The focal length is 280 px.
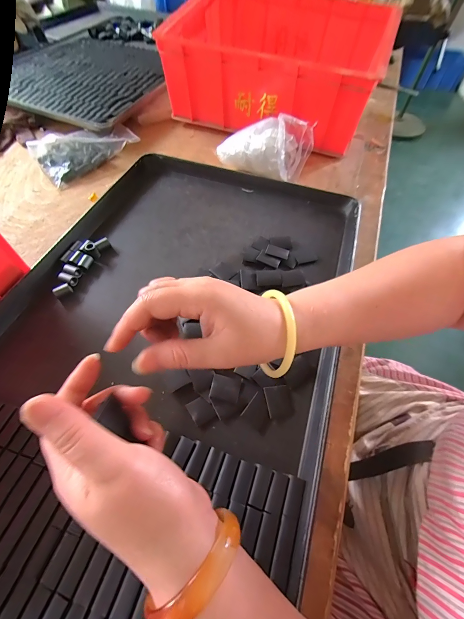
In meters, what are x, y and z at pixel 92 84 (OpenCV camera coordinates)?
(-0.314, -0.510, 0.634)

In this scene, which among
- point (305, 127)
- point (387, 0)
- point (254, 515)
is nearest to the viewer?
point (254, 515)

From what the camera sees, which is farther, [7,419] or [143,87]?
[143,87]

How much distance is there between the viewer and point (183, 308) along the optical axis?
18.4cm

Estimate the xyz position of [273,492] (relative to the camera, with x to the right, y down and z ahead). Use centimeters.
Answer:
(3.7, 16.1, 24.7)

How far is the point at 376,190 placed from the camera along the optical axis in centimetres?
53.9

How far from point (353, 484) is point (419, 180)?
206.7 cm

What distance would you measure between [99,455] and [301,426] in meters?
0.207

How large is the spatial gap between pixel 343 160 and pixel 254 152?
20.7 cm

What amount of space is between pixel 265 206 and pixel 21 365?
404mm

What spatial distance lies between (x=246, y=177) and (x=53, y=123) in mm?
461

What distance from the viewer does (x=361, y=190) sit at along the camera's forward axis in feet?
1.740

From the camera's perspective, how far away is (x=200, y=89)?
54.1 centimetres

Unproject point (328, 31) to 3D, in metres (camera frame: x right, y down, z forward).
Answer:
(0.218, -0.628, 0.633)

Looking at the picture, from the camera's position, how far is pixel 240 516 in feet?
0.763

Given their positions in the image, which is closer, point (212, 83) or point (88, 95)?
point (212, 83)

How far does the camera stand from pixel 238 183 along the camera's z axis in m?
0.493

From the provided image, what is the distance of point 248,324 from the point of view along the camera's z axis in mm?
190

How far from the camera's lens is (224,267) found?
1.297 ft

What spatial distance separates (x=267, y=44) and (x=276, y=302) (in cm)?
77.3

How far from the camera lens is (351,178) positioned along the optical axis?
53.8cm

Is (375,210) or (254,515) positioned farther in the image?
(375,210)

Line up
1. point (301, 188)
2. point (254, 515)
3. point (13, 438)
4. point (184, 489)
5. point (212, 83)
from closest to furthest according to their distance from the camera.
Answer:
point (184, 489) < point (254, 515) < point (13, 438) < point (301, 188) < point (212, 83)
